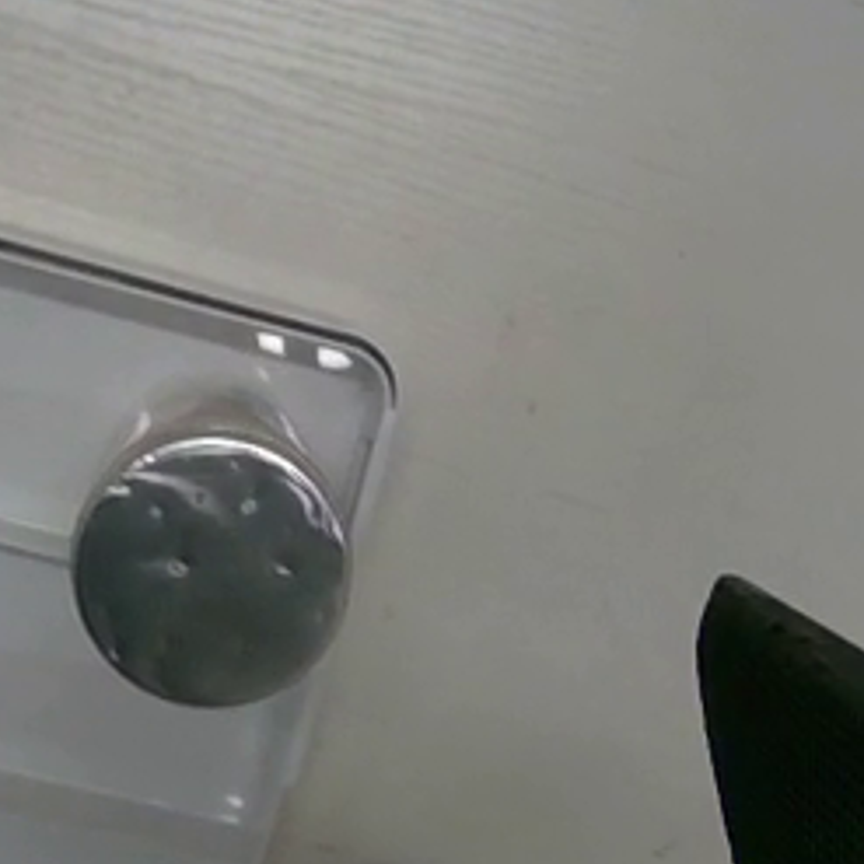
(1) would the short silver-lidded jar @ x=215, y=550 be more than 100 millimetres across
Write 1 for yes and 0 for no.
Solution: 0
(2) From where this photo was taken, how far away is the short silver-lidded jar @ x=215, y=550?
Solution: 0.279 metres or so.
